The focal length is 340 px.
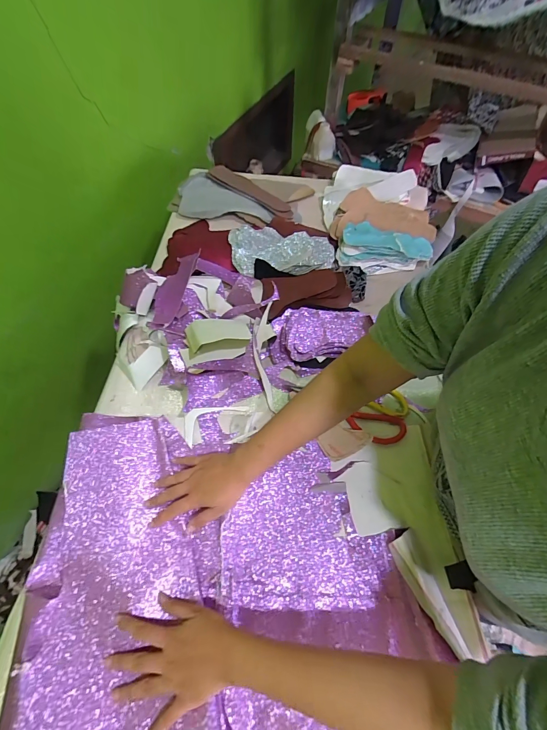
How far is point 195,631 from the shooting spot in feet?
1.259

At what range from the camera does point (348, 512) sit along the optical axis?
50.0 centimetres

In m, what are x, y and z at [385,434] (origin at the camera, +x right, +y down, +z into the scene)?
(0.190, 0.118, 0.568)

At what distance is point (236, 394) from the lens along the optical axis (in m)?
0.600

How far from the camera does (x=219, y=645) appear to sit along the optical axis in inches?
14.22

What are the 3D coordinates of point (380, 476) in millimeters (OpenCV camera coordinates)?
(170, 177, 532)

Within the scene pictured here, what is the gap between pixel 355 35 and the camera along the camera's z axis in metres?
1.005

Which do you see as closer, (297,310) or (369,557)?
(369,557)

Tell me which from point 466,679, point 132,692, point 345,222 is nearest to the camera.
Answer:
point 466,679

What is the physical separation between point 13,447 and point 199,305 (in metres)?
0.810

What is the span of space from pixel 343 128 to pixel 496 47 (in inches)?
18.98

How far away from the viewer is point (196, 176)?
2.796 feet

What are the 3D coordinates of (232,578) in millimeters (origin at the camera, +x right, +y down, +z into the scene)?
(-56, 293, 460)

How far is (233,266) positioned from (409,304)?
18.11 inches

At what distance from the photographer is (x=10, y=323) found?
88.1 centimetres

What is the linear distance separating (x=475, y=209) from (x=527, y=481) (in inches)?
44.77

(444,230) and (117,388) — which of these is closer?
(117,388)

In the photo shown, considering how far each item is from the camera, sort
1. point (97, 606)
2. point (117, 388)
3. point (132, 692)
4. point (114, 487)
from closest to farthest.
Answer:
point (132, 692), point (97, 606), point (114, 487), point (117, 388)

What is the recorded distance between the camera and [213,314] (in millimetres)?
639

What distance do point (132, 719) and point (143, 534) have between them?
18.9cm

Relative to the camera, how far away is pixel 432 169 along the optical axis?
1.045 m

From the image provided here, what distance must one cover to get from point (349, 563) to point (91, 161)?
1137 millimetres

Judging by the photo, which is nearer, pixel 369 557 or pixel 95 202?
pixel 369 557
